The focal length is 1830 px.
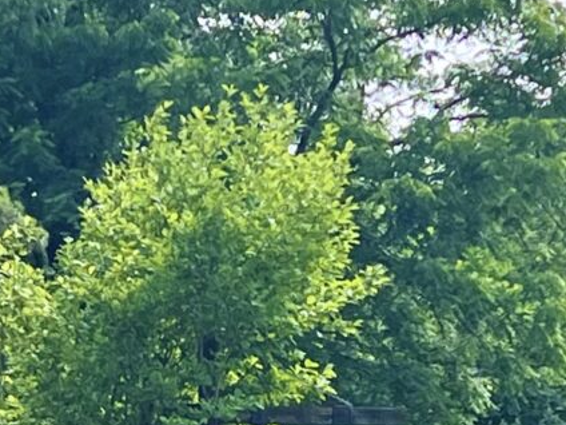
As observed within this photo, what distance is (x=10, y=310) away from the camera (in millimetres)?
19414

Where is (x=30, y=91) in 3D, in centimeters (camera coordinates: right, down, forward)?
(-467, -224, 3374)

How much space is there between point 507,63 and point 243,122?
16.5ft

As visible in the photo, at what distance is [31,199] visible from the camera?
33.0 metres

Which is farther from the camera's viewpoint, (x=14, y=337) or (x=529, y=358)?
(x=529, y=358)

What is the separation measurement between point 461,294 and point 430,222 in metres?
1.31

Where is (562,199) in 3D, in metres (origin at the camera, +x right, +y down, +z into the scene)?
(4.62, -0.20, 30.80)

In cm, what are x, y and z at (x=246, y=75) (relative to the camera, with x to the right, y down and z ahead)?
(-60, -222, 2992)

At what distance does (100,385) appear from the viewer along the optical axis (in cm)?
1818

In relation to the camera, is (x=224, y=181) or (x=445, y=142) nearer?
(x=224, y=181)

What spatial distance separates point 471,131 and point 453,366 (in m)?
3.94

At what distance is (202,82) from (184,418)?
12.5m

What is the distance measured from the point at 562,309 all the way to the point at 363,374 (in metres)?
4.57

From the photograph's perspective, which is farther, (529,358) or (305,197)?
(529,358)

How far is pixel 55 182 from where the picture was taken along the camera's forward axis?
107 ft

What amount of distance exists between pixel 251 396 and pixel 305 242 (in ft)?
5.40

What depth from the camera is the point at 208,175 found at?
18.6 metres

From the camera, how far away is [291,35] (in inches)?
1261

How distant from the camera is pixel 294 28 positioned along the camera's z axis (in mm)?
31968

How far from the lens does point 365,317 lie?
29.8 m

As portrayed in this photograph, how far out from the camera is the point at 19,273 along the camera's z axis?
64.5ft
